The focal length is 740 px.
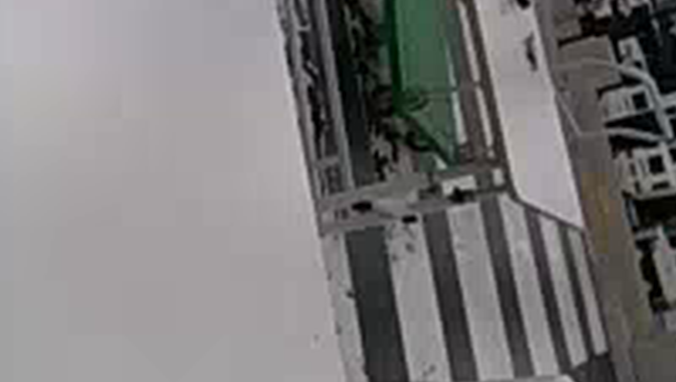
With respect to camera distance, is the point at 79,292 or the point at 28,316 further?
the point at 79,292

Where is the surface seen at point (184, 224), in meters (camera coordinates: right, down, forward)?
(-0.093, 0.020, 0.433)

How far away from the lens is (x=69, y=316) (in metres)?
0.337

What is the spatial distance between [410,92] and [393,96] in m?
0.061

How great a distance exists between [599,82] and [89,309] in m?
7.049

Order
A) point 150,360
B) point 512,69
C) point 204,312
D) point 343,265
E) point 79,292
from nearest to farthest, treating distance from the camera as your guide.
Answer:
point 79,292
point 150,360
point 204,312
point 512,69
point 343,265

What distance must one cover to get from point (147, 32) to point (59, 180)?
0.132m

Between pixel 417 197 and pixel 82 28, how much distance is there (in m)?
1.414

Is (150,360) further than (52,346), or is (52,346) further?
(150,360)

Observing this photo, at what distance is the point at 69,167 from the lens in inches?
14.16

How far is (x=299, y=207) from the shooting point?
55.8cm

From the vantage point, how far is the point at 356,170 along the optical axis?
254.8 cm

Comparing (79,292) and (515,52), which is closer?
(79,292)

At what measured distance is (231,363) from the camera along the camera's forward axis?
44.1 cm

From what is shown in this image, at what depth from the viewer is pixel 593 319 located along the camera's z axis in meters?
5.815

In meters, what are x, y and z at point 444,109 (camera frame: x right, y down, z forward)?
(0.395, -0.309, 2.876)

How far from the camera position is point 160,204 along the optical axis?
41.6 cm

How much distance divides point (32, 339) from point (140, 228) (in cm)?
9.8

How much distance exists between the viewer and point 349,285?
232.0 centimetres

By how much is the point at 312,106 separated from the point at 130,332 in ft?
6.631

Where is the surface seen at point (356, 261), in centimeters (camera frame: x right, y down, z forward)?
(5.1, 23.0, 239.3)

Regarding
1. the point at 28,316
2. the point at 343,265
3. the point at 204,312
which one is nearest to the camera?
the point at 28,316

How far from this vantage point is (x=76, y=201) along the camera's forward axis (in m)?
0.359
